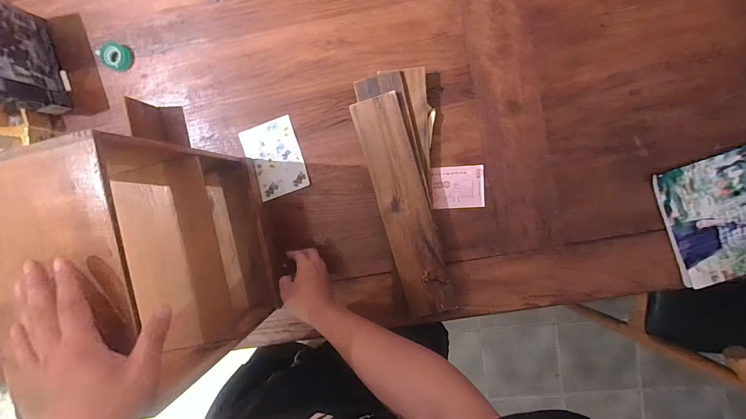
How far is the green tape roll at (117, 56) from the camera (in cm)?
67.7
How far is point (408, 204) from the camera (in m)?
0.60
